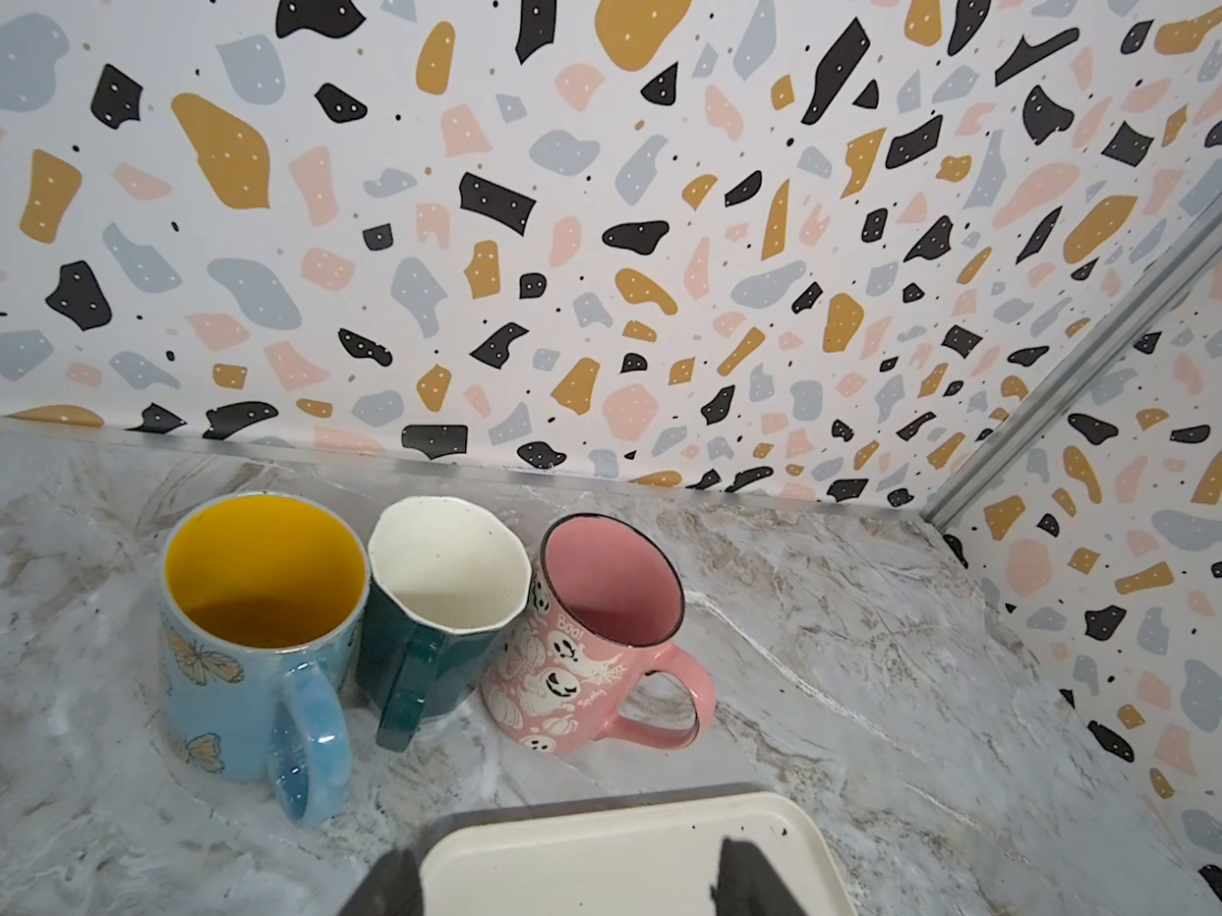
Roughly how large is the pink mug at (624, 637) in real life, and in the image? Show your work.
Real span ≈ 12.2 cm
Edges: (576, 749), (661, 553)
Span in the image = √((661 - 576)² + (749 - 553)²) = 214 px
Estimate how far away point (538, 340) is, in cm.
52.9
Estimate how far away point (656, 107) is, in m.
0.430
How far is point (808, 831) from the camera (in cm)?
43.9
